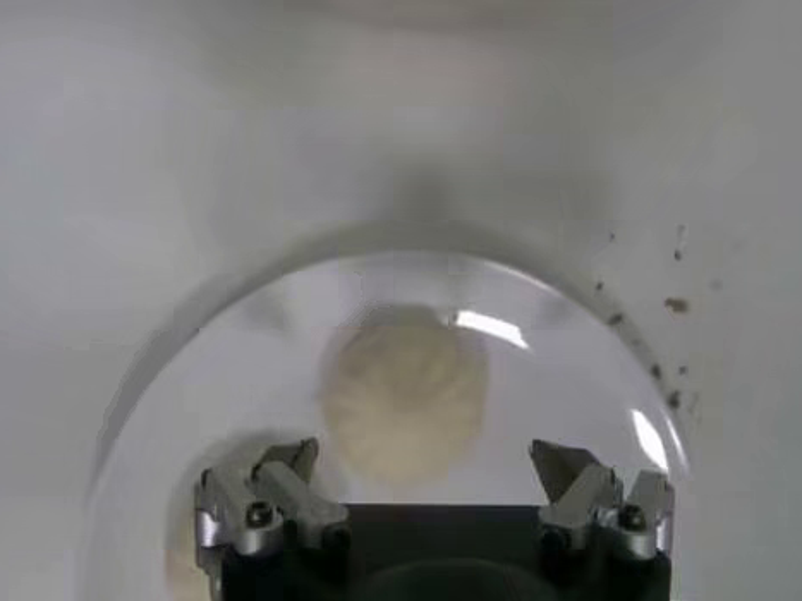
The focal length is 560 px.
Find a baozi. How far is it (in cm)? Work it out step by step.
Location: (406, 395)
Opposite edges: (369, 480), (439, 317)
Size in pixels = √((439 - 369)² + (480 - 317)²) = 177 px
Physical size ≈ 8.9 cm
Depth = focal length × physical size / size in pixels = 560 × 8.9 / 177 = 28.2 cm
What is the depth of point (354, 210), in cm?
29.0
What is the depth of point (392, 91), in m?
0.294
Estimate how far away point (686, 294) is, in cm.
31.2
